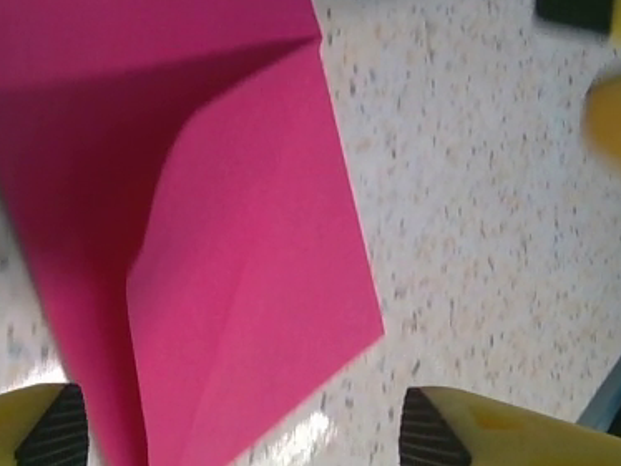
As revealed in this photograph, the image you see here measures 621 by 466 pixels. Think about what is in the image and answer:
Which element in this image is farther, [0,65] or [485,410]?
[0,65]

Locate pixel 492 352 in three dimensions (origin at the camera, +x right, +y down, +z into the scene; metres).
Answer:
(0.069, 0.045, 0.262)

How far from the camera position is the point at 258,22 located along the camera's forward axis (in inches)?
6.23

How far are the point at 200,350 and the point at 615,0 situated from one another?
141 mm

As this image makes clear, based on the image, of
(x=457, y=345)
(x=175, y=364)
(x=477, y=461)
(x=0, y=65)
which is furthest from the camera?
(x=457, y=345)

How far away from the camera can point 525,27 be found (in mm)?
256

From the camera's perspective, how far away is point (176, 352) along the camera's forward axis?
0.152 m

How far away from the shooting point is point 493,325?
261 millimetres

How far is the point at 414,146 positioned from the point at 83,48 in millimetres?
118

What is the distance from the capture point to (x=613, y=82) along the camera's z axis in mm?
124

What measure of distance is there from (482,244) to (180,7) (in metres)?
0.152

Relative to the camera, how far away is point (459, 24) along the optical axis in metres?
0.223

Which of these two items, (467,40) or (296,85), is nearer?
(296,85)

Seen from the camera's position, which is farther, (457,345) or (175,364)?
(457,345)

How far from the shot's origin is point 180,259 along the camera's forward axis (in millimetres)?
149

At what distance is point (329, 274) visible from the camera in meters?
0.188

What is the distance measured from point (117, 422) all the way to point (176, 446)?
0.063 feet

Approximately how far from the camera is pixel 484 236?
24.8 cm

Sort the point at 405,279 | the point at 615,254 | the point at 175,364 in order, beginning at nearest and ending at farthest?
the point at 175,364
the point at 405,279
the point at 615,254

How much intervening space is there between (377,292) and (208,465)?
7.4 centimetres

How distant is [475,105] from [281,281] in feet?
0.354

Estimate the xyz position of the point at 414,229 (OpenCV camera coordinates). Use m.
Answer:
(0.033, -0.001, 0.216)

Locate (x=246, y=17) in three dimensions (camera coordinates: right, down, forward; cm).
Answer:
(-1.6, -5.3, 15.5)
